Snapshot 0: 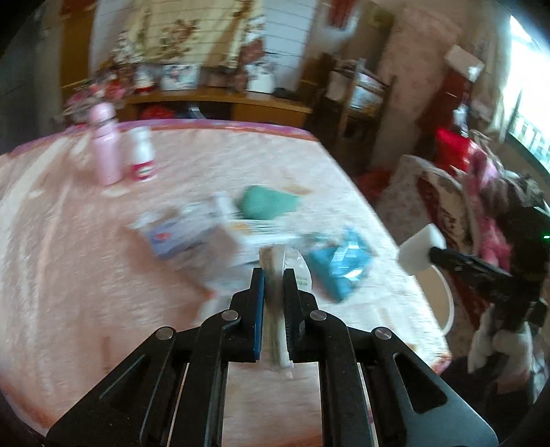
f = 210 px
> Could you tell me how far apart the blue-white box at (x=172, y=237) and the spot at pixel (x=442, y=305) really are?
Looks like 70.1cm.
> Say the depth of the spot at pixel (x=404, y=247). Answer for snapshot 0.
17.9cm from the camera.
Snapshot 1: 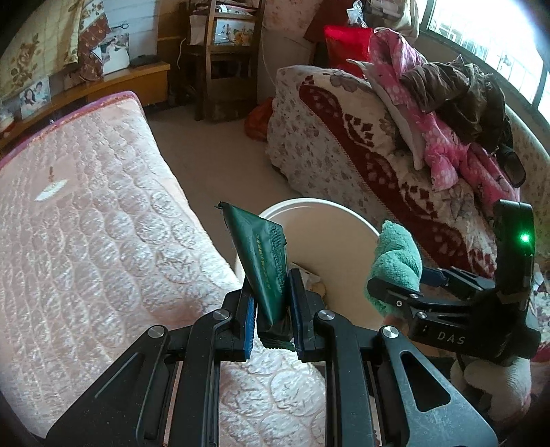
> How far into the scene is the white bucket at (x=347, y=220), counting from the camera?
The depth is 36.7cm.
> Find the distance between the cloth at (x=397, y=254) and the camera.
It's 17.5cm away.
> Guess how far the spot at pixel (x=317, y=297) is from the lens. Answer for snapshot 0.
Roughly 27.8cm.
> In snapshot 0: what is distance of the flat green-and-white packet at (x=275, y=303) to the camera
It's about 10.8cm away.
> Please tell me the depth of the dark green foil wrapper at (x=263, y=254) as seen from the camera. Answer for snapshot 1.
Its depth is about 10.0cm.
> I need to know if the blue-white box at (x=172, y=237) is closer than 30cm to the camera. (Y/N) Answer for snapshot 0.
Y
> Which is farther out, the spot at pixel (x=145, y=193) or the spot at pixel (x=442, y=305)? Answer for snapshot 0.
The spot at pixel (x=442, y=305).
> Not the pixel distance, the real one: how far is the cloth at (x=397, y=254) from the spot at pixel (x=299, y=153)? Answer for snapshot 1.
They're about 64.9cm apart.
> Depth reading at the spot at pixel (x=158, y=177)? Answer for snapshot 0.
I'd say 38.6cm.
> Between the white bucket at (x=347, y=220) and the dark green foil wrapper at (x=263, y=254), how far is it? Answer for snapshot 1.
Looks like 30.3cm.
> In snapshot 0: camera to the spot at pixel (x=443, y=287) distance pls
I'd estimate 46.2cm.
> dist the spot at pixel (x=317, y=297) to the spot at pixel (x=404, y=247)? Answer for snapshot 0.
Just about 14.3cm.
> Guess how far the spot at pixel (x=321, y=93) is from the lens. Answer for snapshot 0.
Maybe 145.7cm.
